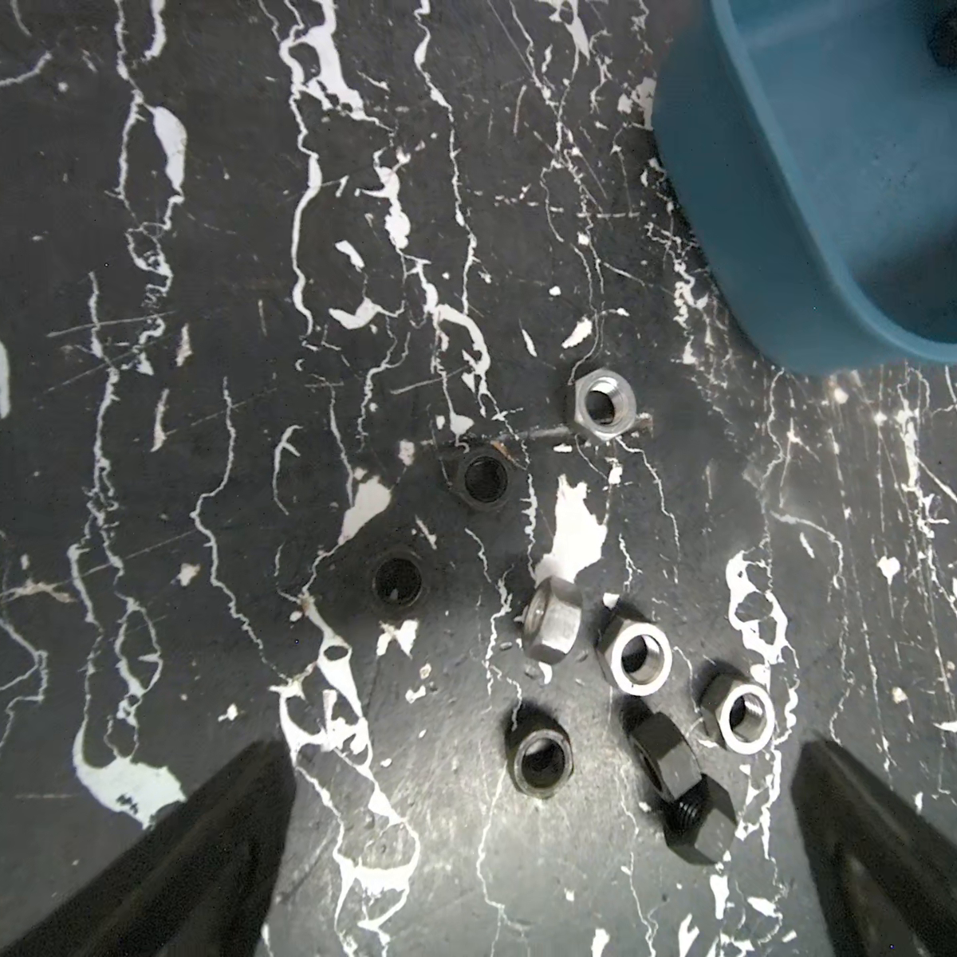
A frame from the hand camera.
<question>To get the dark nut at pixel (x=672, y=769) to the small shiny silver hex nut at pixel (x=603, y=407), which way does it have to go in the frame: down or up?</question>
<answer>Up</answer>
<question>Would you say the dark nut at pixel (x=672, y=769) sits to the right of the claw? Yes or no?</question>
<answer>Yes</answer>
<question>Should the gripper move to the right or to the left in order to pull away from the black nut at pixel (x=699, y=819)?</question>
<answer>Left</answer>
<question>moving the small shiny silver hex nut at pixel (x=603, y=407) right: does that increase its distance from the gripper? Yes or no?</question>
<answer>Yes</answer>
<question>I need the gripper to get closer to the black nut at pixel (x=699, y=819). In the image, should it go down or up?</question>
<answer>Down</answer>
